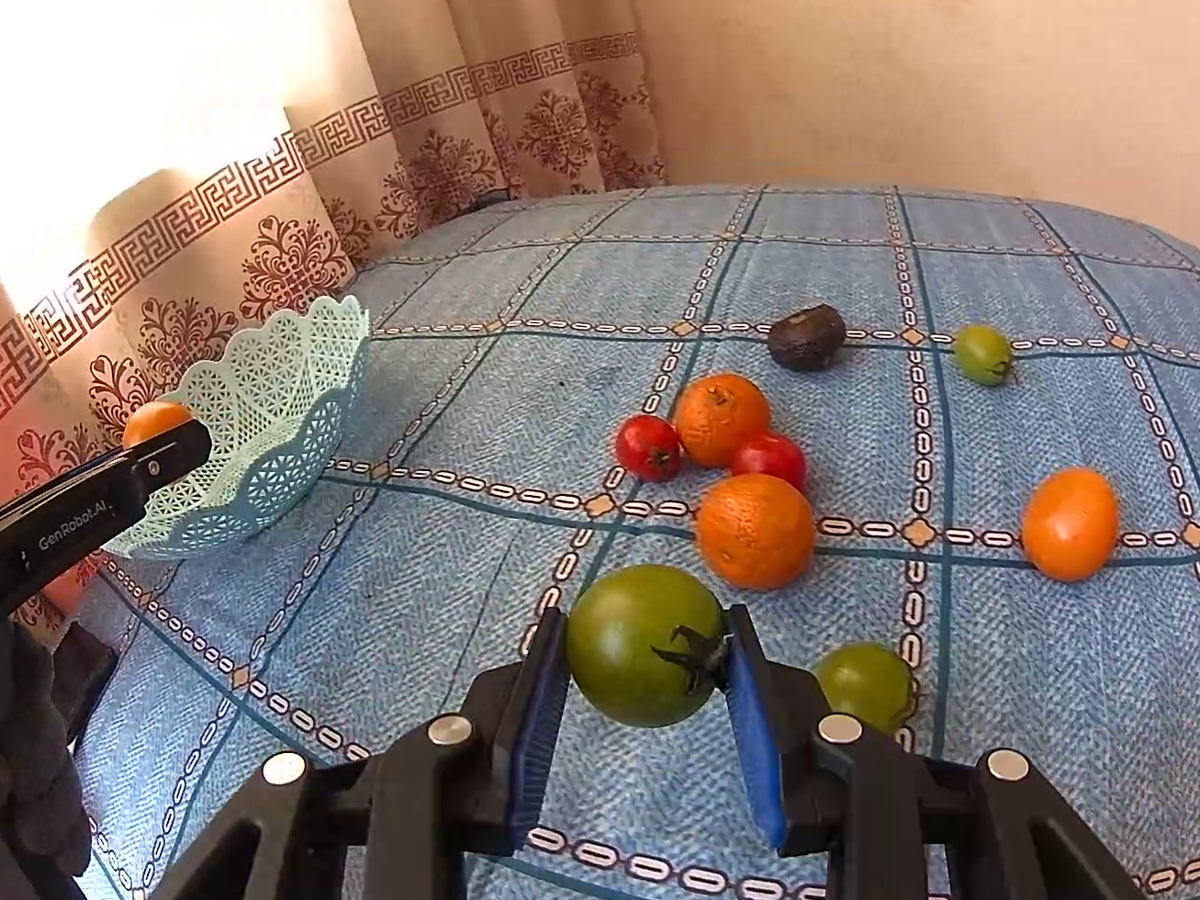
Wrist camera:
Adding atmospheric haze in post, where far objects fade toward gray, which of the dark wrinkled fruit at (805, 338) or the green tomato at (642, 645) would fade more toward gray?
the dark wrinkled fruit

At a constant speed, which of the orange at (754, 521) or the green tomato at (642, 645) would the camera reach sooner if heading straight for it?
the green tomato

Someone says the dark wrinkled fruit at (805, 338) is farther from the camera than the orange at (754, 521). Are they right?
yes

